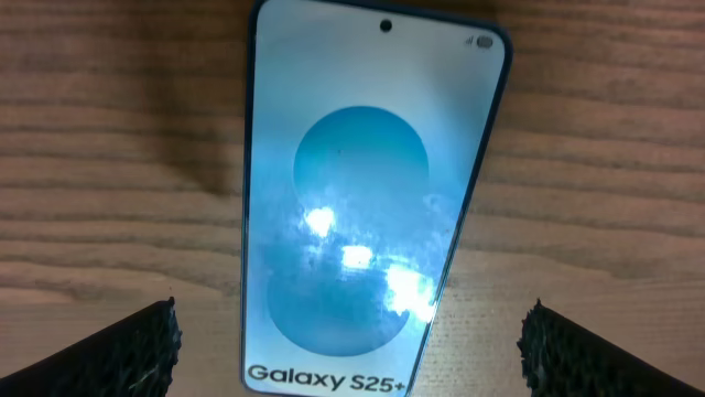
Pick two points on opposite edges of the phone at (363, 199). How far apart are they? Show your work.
Actual size ≈ 7.6 cm
Edge pixels: (244, 195), (469, 203)
Size in pixels = √((469 - 244)² + (203 - 195)²) = 225 px
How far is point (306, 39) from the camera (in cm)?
9.9
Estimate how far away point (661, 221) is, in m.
0.137
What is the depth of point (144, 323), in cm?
8.2
